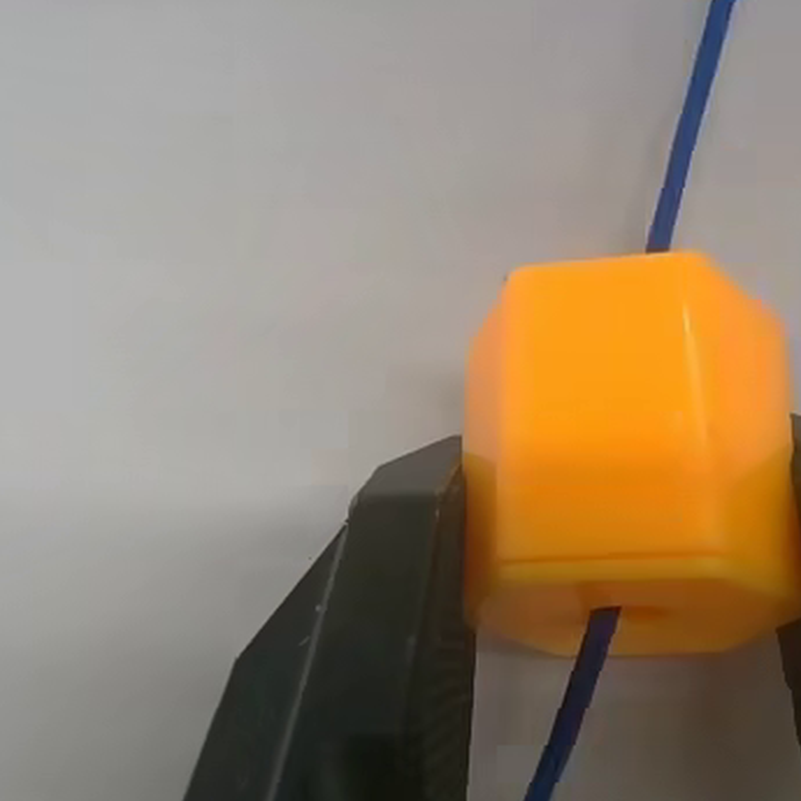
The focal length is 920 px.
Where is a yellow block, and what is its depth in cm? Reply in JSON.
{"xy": [632, 430], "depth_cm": 7.7}
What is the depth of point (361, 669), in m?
0.061
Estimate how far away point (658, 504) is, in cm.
7.4
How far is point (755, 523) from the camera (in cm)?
7.5
